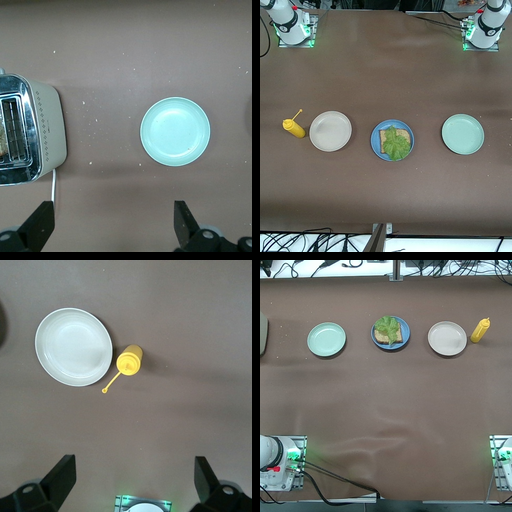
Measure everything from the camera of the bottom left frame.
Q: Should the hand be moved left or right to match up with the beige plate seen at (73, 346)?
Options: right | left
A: left
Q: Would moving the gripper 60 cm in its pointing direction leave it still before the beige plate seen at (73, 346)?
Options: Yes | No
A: No
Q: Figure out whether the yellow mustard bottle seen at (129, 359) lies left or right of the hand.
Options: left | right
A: left
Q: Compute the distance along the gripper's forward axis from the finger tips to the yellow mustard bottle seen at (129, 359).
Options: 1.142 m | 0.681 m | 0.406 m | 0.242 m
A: 0.242 m
